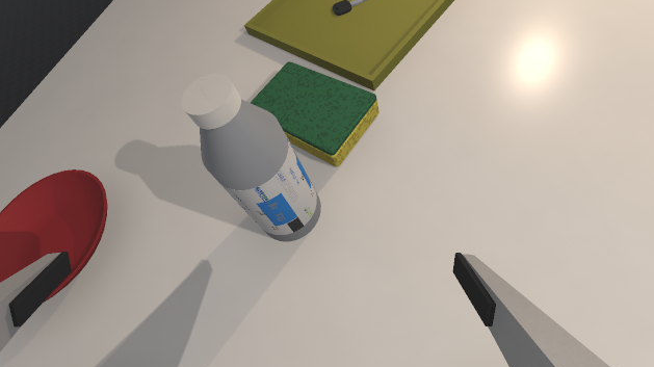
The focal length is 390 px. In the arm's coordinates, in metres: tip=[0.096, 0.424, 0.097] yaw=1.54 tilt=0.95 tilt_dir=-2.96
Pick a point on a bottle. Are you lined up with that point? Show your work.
Bottle: pixel (252, 158)
Where the gripper would land if lowered vertically: (363, 350)
Error right in the image ≈ -0.041 m
Error up in the image ≈ 0.088 m
Image right, in the arm's axes = (cos(yaw), sin(yaw)) = (cos(1.54), sin(1.54)) = (0.031, 1.000)
Image up, in the arm's axes = (-sin(yaw), cos(yaw)) = (-1.000, 0.031)
Move = error right * image right + error up * image up = -0.041 * (0.031, 1.000) + 0.088 * (-1.000, 0.031) = (-0.089, -0.038) m
Goal = tip + move = (0.096, 0.424) + (-0.089, -0.038) = (0.007, 0.386) m
Distance to move = sqrt((-0.089)^2 + (-0.038)^2) = 0.097 m
Lined up (within 0.02 m)? 0.097 >= 0.02, so no
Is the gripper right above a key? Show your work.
Key: pixel (346, 5)
Where the gripper would land if lowered vertically: (363, 350)
Error right in the image ≈ 0.014 m (measured parallel to the ground, though from here the point appears left of the landing spot)
Error up in the image ≈ 0.362 m
Image right, in the arm's axes = (cos(yaw), sin(yaw)) = (cos(1.54), sin(1.54)) = (0.031, 1.000)
Image up, in the arm's axes = (-sin(yaw), cos(yaw)) = (-1.000, 0.031)
Move = error right * image right + error up * image up = 0.014 * (0.031, 1.000) + 0.362 * (-1.000, 0.031) = (-0.362, 0.025) m
Goal = tip + move = (0.096, 0.424) + (-0.362, 0.025) = (-0.266, 0.449) m
Distance to move = sqrt((-0.362)^2 + 0.025^2) = 0.363 m
Lined up (within 0.02 m)? 0.363 >= 0.02, so no
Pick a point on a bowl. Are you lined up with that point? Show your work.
Bowl: pixel (43, 229)
Where the gripper would land if lowered vertically: (363, 350)
Error right in the image ≈ -0.312 m
Error up in the image ≈ 0.118 m
Image right, in the arm's axes = (cos(yaw), sin(yaw)) = (cos(1.54), sin(1.54)) = (0.031, 1.000)
Image up, in the arm's axes = (-sin(yaw), cos(yaw)) = (-1.000, 0.031)
Move = error right * image right + error up * image up = -0.312 * (0.031, 1.000) + 0.118 * (-1.000, 0.031) = (-0.128, -0.308) m
Goal = tip + move = (0.096, 0.424) + (-0.128, -0.308) = (-0.032, 0.116) m
Distance to move = sqrt((-0.128)^2 + (-0.308)^2) = 0.334 m
Lined up (within 0.02 m)? 0.334 >= 0.02, so no
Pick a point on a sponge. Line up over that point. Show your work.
Sponge: pixel (318, 111)
Where the gripper would land if lowered vertically: (363, 350)
Error right in the image ≈ -0.020 m
Error up in the image ≈ 0.189 m
Image right, in the arm's axes = (cos(yaw), sin(yaw)) = (cos(1.54), sin(1.54)) = (0.031, 1.000)
Image up, in the arm's axes = (-sin(yaw), cos(yaw)) = (-1.000, 0.031)
Move = error right * image right + error up * image up = -0.020 * (0.031, 1.000) + 0.189 * (-1.000, 0.031) = (-0.190, -0.014) m
Goal = tip + move = (0.096, 0.424) + (-0.190, -0.014) = (-0.094, 0.410) m
Distance to move = sqrt((-0.190)^2 + (-0.014)^2) = 0.191 m
Lined up already (within 0.02 m)? 0.191 >= 0.02, so no
